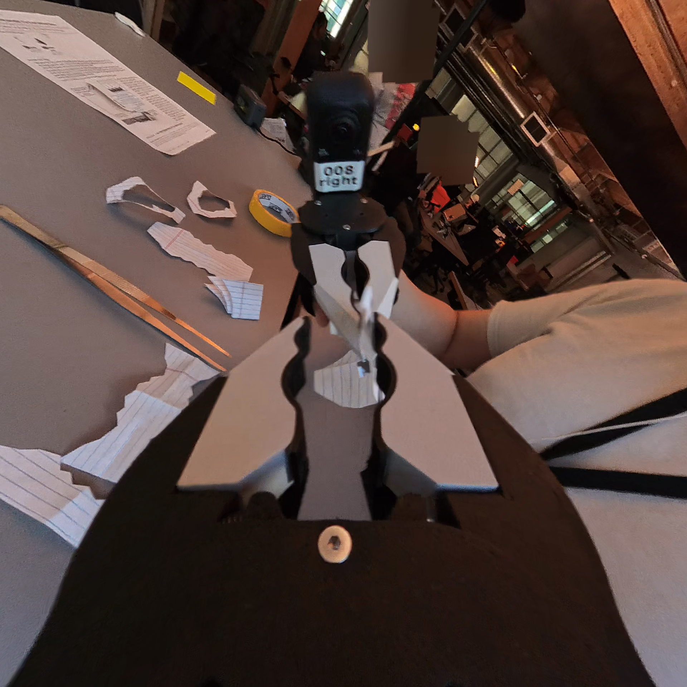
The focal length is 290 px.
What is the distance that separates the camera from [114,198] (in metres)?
0.34

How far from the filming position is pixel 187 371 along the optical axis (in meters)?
0.28

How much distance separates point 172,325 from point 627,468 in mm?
434

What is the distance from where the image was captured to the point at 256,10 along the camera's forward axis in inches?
90.26

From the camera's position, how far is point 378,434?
0.245 feet

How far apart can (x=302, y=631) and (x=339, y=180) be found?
26.5 centimetres

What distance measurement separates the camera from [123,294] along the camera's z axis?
0.29 metres

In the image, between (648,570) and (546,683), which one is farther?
(648,570)

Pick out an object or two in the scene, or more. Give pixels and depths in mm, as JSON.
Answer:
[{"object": "grey tabletop", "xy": [74, 297], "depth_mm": 259}]

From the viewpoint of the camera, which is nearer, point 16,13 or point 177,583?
point 177,583

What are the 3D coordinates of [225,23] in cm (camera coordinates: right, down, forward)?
(-96.9, -262.4, 236.3)

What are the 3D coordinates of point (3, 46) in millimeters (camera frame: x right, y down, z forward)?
(-452, -395, 383)

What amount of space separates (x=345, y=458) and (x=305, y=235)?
9.76 inches

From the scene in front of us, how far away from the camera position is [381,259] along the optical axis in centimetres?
21.6

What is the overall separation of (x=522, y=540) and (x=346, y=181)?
0.26 m

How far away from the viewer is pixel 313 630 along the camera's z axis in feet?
0.14

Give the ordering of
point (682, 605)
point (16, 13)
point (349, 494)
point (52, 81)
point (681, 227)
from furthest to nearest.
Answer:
point (681, 227) → point (16, 13) → point (52, 81) → point (349, 494) → point (682, 605)

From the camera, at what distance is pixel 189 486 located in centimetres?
6.3
